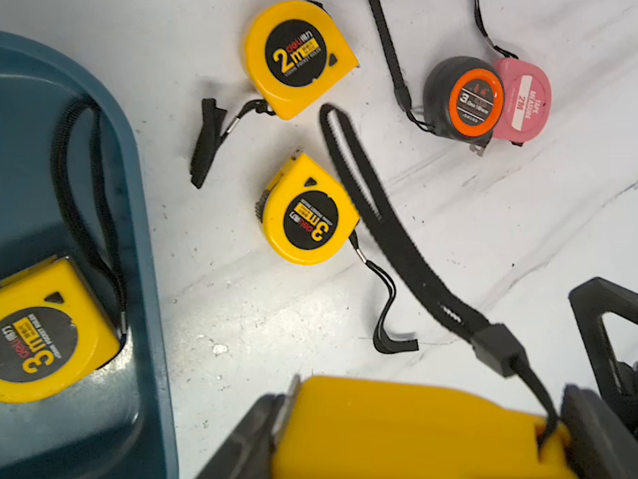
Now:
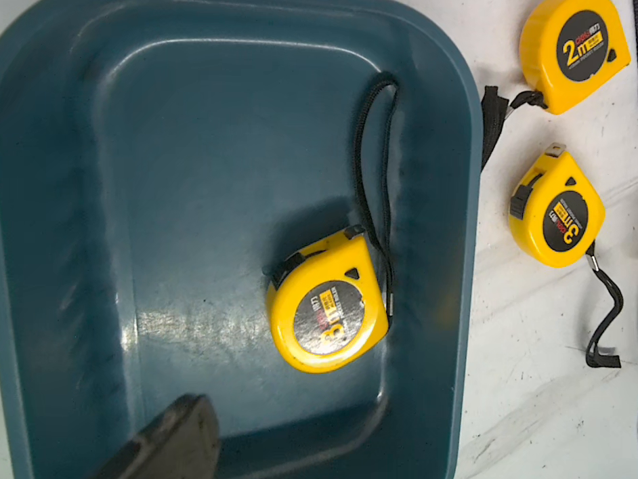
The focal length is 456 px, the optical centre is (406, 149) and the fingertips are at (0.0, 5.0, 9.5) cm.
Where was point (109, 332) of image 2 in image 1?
out of view
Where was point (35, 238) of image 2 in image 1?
out of view
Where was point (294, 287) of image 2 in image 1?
out of view
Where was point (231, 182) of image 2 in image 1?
out of view
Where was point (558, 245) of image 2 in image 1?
[306, 244]
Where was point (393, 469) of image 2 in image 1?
out of view
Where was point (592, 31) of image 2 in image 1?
[304, 38]
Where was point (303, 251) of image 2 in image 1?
[4, 280]
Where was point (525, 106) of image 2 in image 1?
[253, 114]
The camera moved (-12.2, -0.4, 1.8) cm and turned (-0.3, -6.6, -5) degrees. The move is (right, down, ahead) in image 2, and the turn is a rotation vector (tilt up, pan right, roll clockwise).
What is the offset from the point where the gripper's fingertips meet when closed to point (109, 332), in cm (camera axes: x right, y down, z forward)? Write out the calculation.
Match in image 1: out of view, so can't triangulate
Estimated depth ≈ 20.6 cm
Right of the camera ≈ -13.5 cm
Down from the camera ≈ 7.7 cm
Offset = (right, down, depth) − fingertips = (-13.5, 7.7, 20.6) − (0.0, 5.0, 9.5) = (-13.5, 2.7, 11.1) cm
Between the fingers? no
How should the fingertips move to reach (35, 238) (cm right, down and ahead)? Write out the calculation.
Match in image 1: out of view, so can't triangulate
Estimated depth ≈ 15.2 cm
Right of the camera ≈ -12.4 cm
Down from the camera ≈ 2.8 cm
Offset = (right, down, depth) − fingertips = (-12.4, 2.8, 15.2) − (0.0, 5.0, 9.5) = (-12.4, -2.2, 5.7) cm
Between the fingers? no
